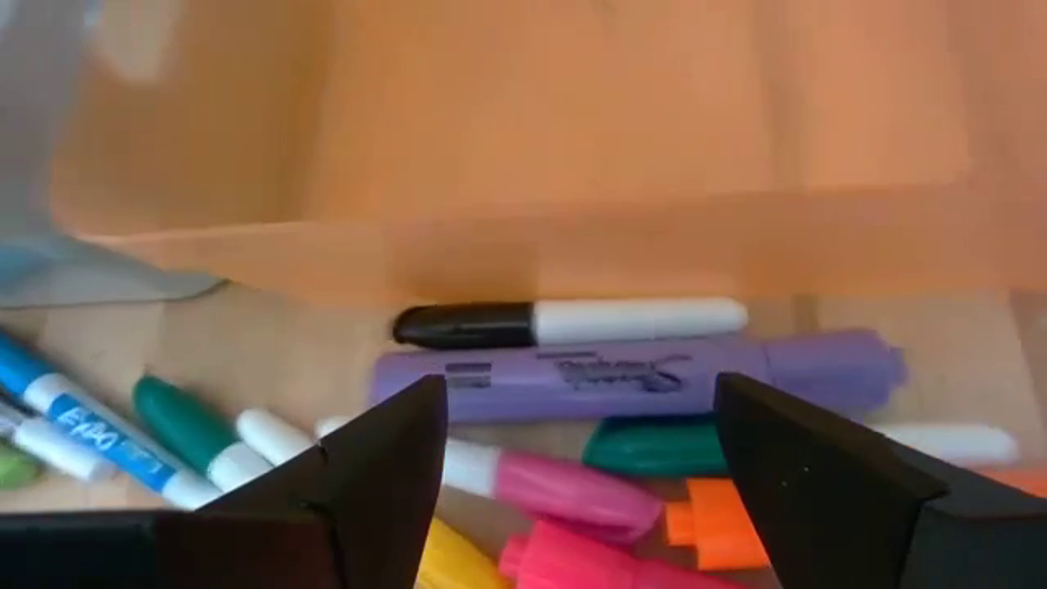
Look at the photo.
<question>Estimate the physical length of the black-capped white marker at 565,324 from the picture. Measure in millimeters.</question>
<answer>I make the black-capped white marker at 565,324 about 89mm.</answer>
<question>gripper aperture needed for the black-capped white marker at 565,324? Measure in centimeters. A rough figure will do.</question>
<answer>It measures about 1cm.</answer>
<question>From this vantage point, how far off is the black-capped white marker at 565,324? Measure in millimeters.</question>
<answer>130mm, roughly.</answer>
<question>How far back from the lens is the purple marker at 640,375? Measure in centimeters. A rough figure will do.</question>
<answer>It's about 12cm away.</answer>
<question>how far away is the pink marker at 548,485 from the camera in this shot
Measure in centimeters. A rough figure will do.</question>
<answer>12cm, roughly.</answer>
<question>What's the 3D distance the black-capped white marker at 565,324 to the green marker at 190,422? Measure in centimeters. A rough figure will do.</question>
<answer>approx 11cm</answer>
